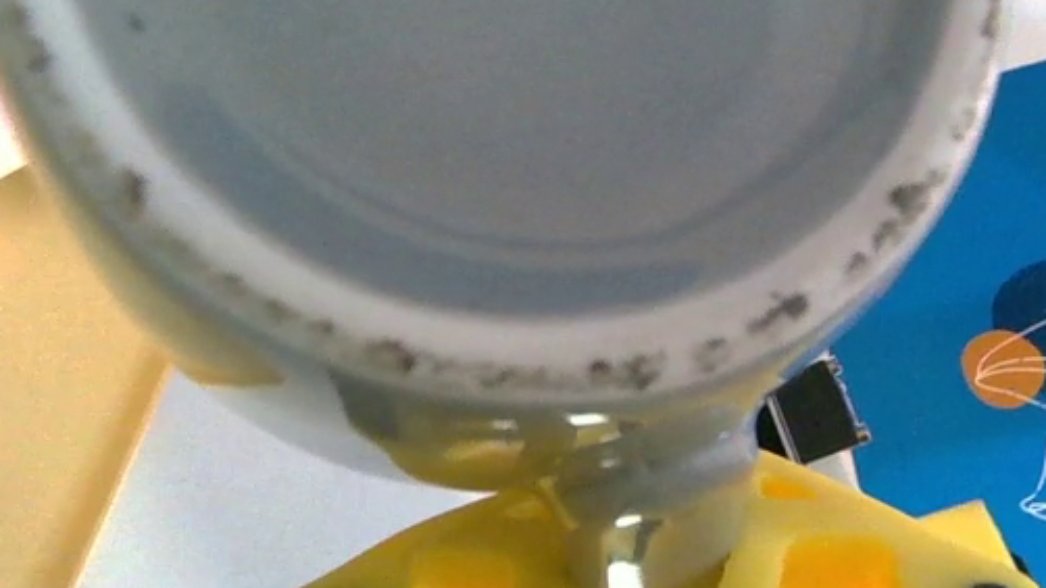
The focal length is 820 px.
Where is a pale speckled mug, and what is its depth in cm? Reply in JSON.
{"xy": [499, 67], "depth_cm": 5.4}
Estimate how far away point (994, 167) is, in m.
0.651
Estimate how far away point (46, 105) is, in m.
0.050
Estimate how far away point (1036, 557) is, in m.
0.631
